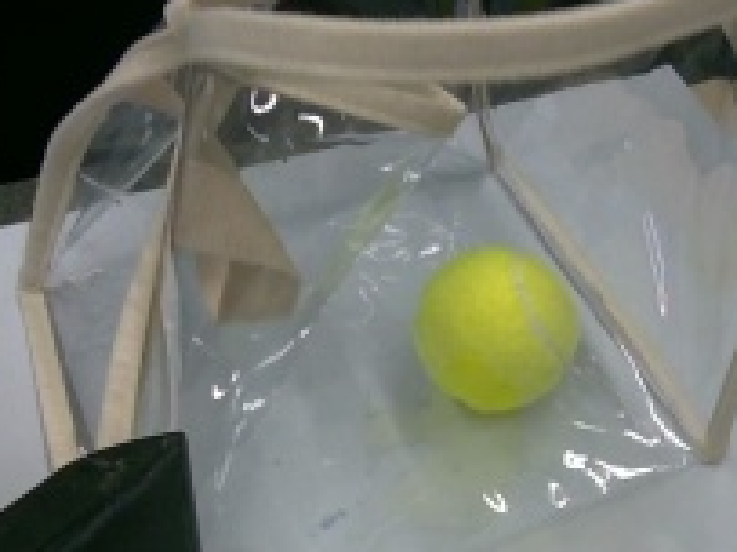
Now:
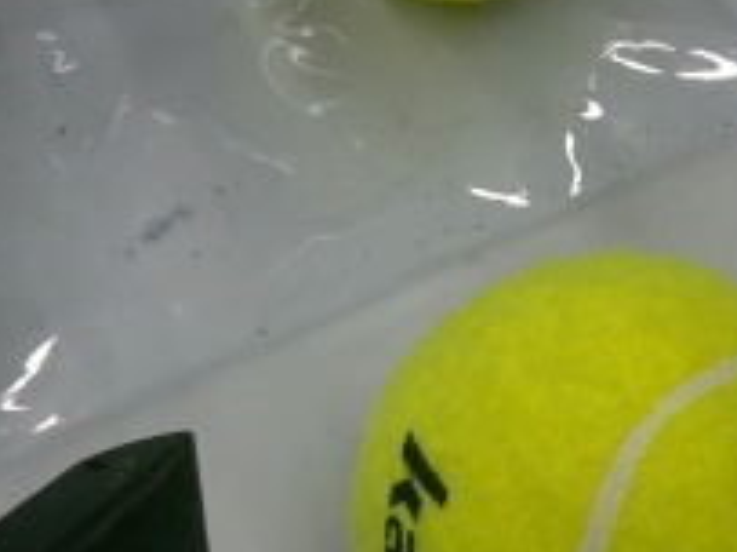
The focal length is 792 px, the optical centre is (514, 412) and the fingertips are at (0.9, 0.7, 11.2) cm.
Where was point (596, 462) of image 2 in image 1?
out of view
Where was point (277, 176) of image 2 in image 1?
[389, 496]
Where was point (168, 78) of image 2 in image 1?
[332, 436]
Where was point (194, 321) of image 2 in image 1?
out of view
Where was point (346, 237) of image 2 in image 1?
[425, 533]
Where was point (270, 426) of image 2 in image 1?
out of view
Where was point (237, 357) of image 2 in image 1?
out of view
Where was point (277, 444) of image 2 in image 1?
out of view
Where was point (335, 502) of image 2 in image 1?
out of view
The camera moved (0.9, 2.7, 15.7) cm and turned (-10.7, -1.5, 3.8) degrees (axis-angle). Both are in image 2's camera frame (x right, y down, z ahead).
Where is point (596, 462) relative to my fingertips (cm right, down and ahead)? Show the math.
In image 1: out of view, so can't triangulate
Depth: about 7.4 cm
Right of the camera = (x - centre x) * depth / focal length = (596 - 514) * 7.4 / 792 = 0.8 cm
Down from the camera = (y - centre y) * depth / focal length = (462 - 412) * 7.4 / 792 = 0.5 cm
From the fingertips = (right, down, depth) - fingertips = (0.8, 0.5, 7.4) - (0.9, 0.7, 11.2) = (-0.1, -0.2, -3.8) cm
If I closed now, would that point be between the fingertips? maybe
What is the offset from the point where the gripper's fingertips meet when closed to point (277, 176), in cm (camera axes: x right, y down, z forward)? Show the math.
In image 1: (389, 496)
Lens distortion: small
Without the rotation = (389, 496) rotated by (10.7, 1.5, -3.8) degrees = (411, 355)
Shift in y = 355 - 176 = 179 px
Pixels from centre = 355 - 412 = -57 px
Depth = (focal length * move down - pixels from centre * move ahead) / shift = (792 * 2.7 - (-57) * 15.7) / 179 = (2138.4 - (-894.9)) / 179 = 3033.3 / 179 = 16.9 cm
Right of the camera = (x - centre x) * depth / focal length = (277 - 514) * 16.9 / 792 = -5.1 cm
Down from the camera = (y - centre y) * depth / focal length = (176 - 412) * 16.9 / 792 = -5.0 cm
From the fingertips = (right, down, depth) - fingertips = (-5.1, -5.0, 16.9) - (0.9, 0.7, 11.2) = (-6.0, -5.7, 5.7) cm
If I closed now, would that point be between the fingertips? no
